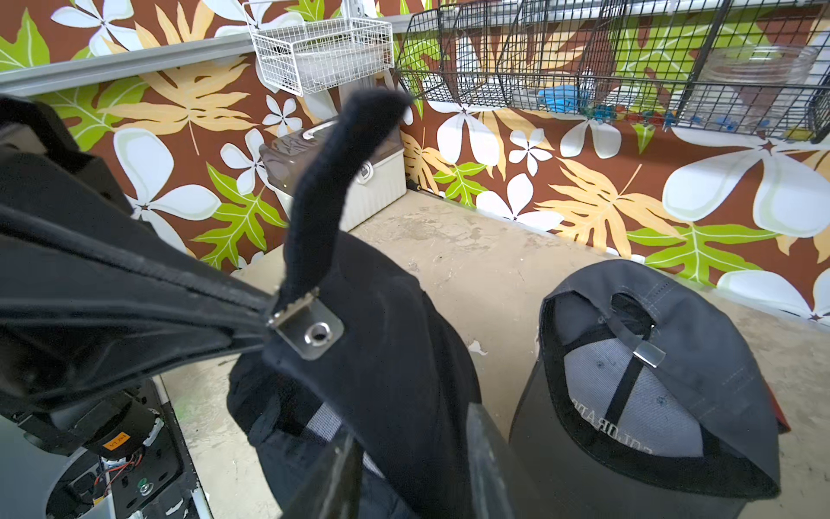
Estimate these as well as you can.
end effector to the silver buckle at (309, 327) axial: 0.2 in.
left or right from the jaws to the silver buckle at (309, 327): Left.
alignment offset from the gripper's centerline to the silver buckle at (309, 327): Left by 1.2 in and up by 1.3 in.
